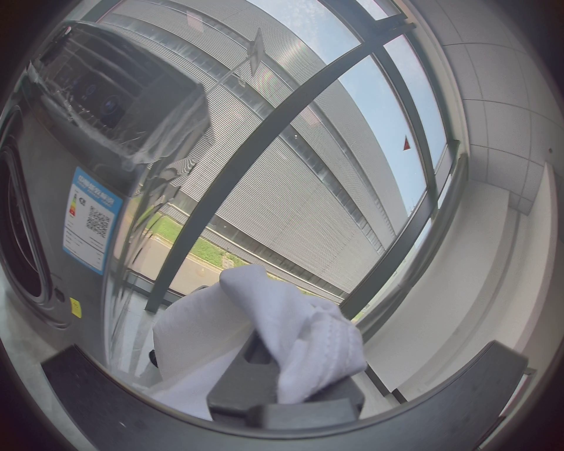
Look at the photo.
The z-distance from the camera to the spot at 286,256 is 84.2 cm.
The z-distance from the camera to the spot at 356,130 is 74.6 cm.
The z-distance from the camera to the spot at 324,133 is 68.9 cm.
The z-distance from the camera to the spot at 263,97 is 52.2 cm.
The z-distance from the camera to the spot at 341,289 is 119.2 cm.
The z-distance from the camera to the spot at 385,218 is 110.6 cm.
